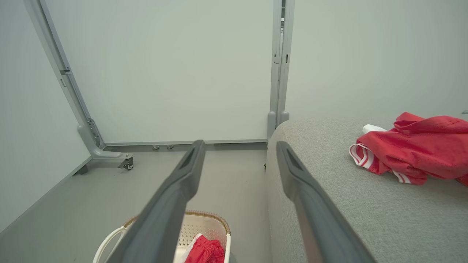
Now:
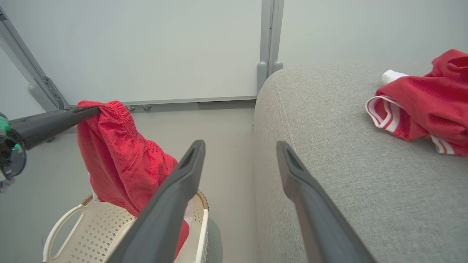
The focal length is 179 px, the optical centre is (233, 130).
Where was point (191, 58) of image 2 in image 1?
[213, 108]
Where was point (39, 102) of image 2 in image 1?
[83, 140]
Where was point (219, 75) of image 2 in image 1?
[235, 121]
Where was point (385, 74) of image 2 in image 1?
[364, 127]
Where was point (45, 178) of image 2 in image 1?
[78, 206]
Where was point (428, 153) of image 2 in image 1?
[392, 183]
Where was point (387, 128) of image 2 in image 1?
[363, 165]
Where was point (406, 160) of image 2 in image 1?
[377, 187]
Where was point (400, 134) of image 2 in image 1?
[373, 170]
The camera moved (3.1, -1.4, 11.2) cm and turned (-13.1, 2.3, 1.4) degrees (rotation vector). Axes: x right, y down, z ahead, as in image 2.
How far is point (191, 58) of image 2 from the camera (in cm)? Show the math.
Same point in image 1: (213, 108)
Lens distortion: small
With the camera's turn undone = (213, 108) rotated by (13.1, -2.3, -1.4) degrees = (203, 65)
Parallax in x = 203 - 191 = 12 px
Pixels from centre = 203 - 233 = -30 px
Depth = (focal length × move right - pixels from centre × move ahead) / parallax = (179 × 3.1 - (-30) × 11.2) / 12 = (554.9 - (-336)) / 12 = 890.9 / 12 = 74.2 cm
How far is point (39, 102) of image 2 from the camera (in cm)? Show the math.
Same point in image 1: (83, 140)
Lens distortion: too large to triangulate
Estimated depth ≈ 69.5 cm
